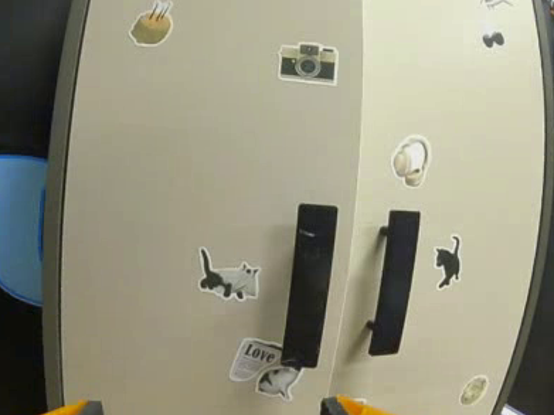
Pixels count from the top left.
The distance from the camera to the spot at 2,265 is 29.8 inches.
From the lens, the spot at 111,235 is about 14.0 inches away.
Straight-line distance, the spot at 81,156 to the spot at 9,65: 22.5 inches.
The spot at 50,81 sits 29.9 inches from the camera.
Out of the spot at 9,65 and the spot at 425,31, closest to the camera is the spot at 425,31.
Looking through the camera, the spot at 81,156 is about 13.8 inches away.
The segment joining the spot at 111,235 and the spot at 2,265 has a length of 22.5 inches.
